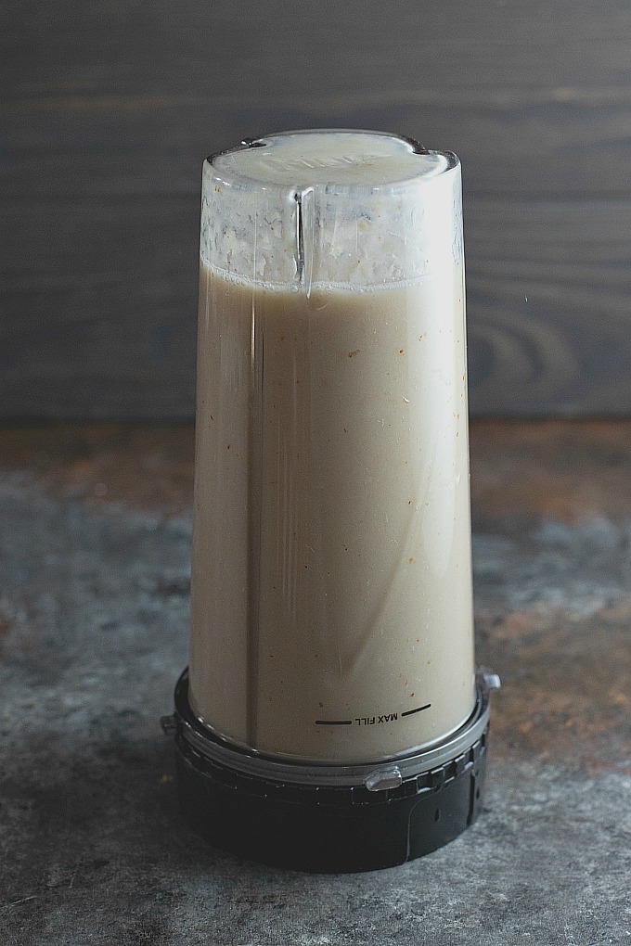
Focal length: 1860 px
Question: How far does the ribbed black base ring near (328, 812) extend at its longest?
[A] 25 millimetres
[B] 100 millimetres
[C] 12 millimetres
[D] 50 millimetres
Answer: [B]

Question: Looking at the blender cup near (329, 510), how wide is it?
[A] 46 millimetres
[B] 87 millimetres
Answer: [B]

Question: longest dimension the blender cup near (329, 510)
[A] 240 millimetres
[B] 368 millimetres
Answer: [A]

